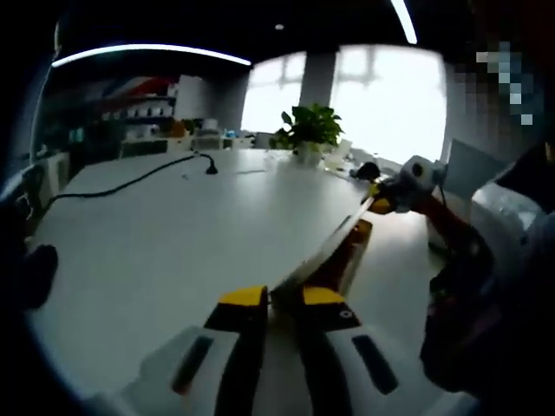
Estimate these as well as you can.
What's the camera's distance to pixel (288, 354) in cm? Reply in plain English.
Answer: It's about 10.4 cm away.
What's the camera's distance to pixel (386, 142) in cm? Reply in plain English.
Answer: It's about 210.0 cm away.
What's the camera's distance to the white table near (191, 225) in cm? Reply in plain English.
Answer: It's about 25.3 cm away.
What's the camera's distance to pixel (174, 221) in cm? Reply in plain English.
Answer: It's about 25.5 cm away.
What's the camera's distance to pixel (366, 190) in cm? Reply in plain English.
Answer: It's about 67.4 cm away.
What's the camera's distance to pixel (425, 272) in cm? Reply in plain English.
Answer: It's about 21.0 cm away.
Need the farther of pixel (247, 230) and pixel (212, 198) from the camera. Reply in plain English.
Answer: Pixel (212, 198), by depth.
